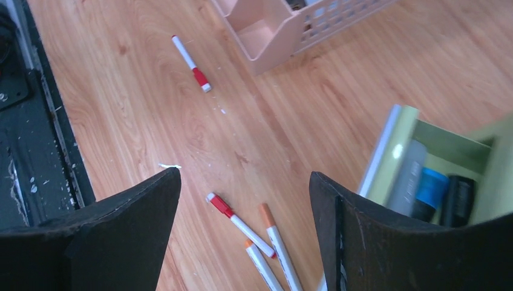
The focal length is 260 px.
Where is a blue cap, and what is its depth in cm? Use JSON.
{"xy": [433, 184], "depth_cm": 23.8}
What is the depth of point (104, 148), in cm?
37.2
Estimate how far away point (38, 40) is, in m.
0.430
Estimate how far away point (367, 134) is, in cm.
35.2
